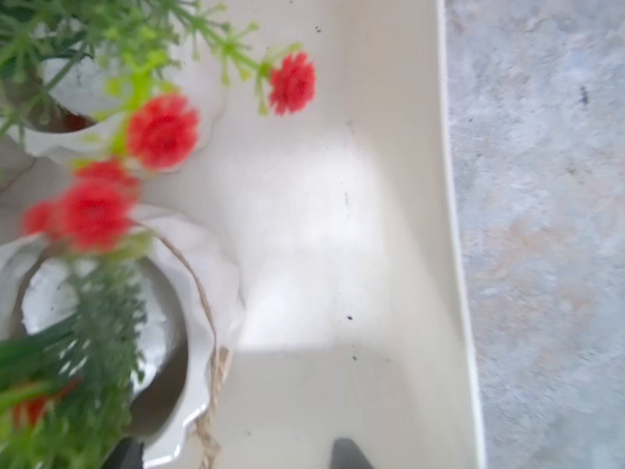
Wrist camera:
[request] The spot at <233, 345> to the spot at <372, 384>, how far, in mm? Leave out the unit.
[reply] 64
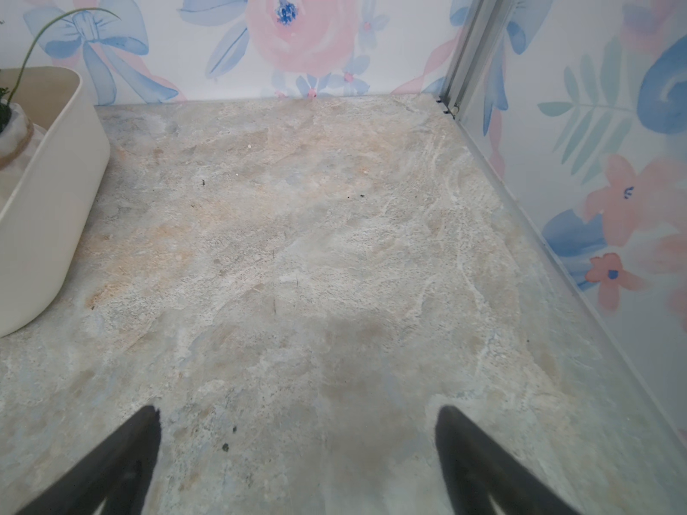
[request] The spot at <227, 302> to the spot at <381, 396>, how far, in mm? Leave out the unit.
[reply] 138
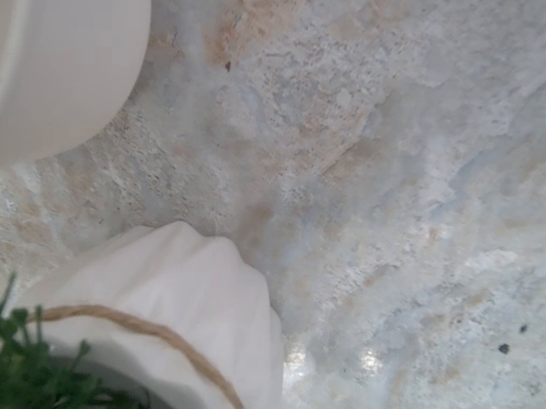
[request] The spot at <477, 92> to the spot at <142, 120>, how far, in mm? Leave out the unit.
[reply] 114
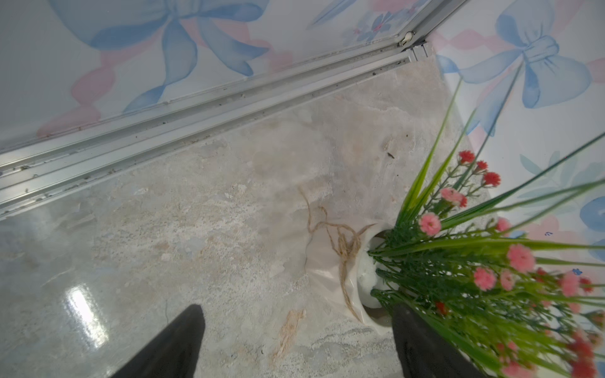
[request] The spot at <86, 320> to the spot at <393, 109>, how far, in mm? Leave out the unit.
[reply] 387
